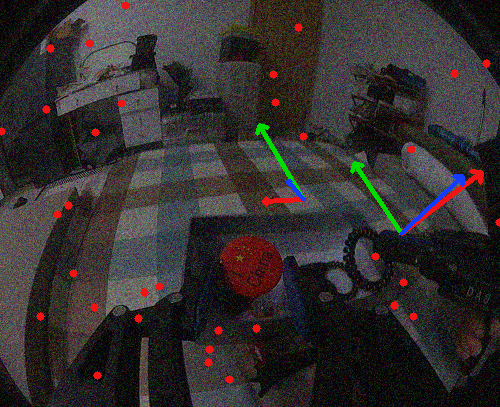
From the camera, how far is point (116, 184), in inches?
Approximately 12.2 inches.
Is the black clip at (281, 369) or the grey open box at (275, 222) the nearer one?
The black clip.
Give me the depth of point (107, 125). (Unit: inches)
Approximately 55.6 inches.
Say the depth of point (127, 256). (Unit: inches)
Approximately 7.7 inches.
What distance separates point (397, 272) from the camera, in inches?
Approximately 5.2 inches.
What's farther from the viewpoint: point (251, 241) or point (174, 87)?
Point (174, 87).
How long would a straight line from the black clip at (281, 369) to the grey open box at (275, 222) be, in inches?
Approximately 5.2 inches.
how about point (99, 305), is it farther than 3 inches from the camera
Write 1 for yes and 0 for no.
1
